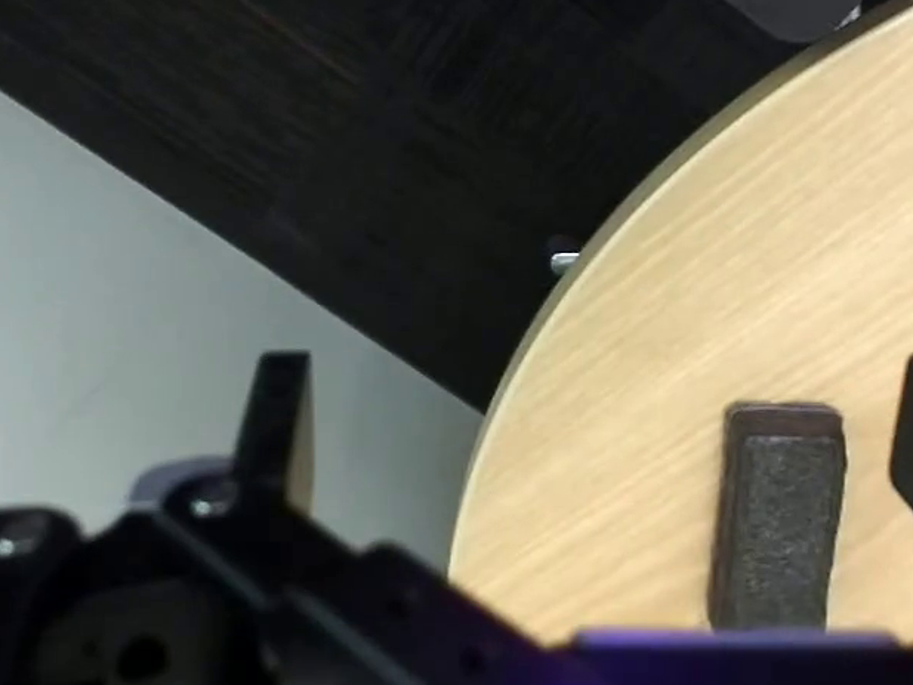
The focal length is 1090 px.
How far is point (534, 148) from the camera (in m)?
1.241
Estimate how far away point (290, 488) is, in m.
0.126
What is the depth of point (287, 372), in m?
0.148
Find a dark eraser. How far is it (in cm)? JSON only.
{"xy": [776, 520], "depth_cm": 49.5}
